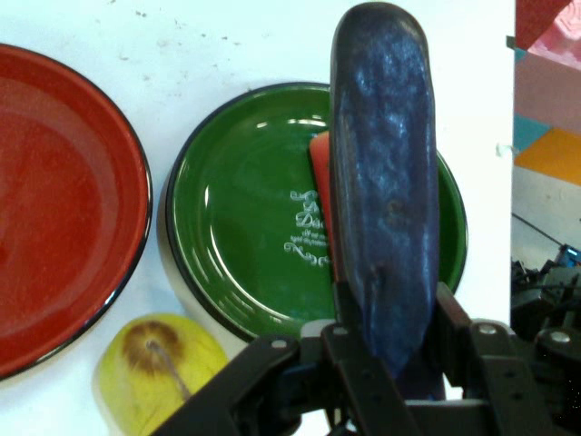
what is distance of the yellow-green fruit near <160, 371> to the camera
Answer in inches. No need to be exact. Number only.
11
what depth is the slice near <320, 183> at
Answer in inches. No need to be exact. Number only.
17
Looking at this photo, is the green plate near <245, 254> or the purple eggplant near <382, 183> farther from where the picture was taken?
green plate
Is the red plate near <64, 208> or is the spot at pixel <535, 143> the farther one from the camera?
spot at pixel <535, 143>
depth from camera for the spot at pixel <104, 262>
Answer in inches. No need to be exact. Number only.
15
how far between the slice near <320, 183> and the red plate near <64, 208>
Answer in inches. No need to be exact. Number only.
7
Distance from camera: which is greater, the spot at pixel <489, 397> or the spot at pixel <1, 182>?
spot at pixel <1, 182>
